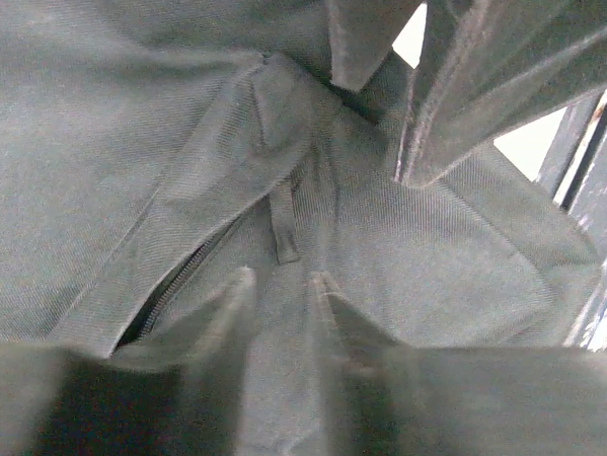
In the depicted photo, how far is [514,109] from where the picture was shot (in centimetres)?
10.8

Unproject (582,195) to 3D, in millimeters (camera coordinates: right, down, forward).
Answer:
(196, -23, 278)

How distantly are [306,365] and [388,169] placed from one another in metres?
0.101

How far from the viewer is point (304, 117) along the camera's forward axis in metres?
0.167

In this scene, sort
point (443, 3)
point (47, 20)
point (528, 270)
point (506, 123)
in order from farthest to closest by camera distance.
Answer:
point (528, 270)
point (47, 20)
point (506, 123)
point (443, 3)

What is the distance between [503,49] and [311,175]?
0.102 metres

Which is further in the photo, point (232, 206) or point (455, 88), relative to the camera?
point (232, 206)

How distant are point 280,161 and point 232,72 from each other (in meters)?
0.046

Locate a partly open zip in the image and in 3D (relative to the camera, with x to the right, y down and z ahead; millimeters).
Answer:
[175,285], at (-60, 27, 184)

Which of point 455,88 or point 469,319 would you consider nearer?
point 455,88

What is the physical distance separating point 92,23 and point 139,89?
3.1 centimetres

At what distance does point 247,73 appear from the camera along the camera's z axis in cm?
16.1

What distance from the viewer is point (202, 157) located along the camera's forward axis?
6.56 inches

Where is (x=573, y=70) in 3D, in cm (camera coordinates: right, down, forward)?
(6.6, -3.9, 9.8)

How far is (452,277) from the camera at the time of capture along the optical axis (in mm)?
189

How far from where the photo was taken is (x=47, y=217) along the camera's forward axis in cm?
17.5

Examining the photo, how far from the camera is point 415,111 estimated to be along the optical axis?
105mm

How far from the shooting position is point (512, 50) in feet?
0.293
